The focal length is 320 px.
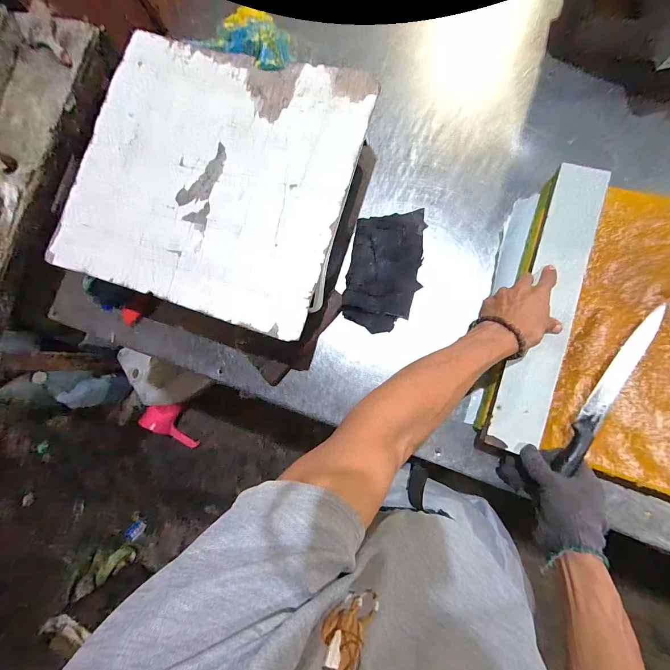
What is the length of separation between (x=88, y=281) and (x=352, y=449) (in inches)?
25.27

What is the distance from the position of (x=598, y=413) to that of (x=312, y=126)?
22.73 inches

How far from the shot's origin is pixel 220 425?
1.510m

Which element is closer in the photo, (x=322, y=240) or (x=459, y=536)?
(x=459, y=536)

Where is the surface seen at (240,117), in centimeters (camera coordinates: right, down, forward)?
(-15.0, -34.8, 51.4)

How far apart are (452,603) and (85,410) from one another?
1.737 metres

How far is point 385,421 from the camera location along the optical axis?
0.978 feet

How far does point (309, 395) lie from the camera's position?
562 mm

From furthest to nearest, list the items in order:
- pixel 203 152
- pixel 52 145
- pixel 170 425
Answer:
pixel 170 425 > pixel 52 145 > pixel 203 152

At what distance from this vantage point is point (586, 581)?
34.7 centimetres

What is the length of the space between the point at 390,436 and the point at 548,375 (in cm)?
30.4

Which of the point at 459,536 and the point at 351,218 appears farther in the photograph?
the point at 351,218

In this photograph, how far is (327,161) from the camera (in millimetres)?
473

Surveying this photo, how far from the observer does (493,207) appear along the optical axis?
559mm

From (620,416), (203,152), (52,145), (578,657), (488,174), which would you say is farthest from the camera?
(52,145)

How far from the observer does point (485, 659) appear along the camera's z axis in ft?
0.688

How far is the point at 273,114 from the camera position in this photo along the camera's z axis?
510mm

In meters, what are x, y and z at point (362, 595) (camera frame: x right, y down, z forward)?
(0.017, 0.162, 0.200)

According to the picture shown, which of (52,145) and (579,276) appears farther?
(52,145)

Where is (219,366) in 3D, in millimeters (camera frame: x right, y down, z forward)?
(-215, 59, 600)

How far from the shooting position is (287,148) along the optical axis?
0.496 m

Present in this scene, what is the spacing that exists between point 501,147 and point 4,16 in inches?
55.35

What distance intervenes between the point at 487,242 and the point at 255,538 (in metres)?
0.551
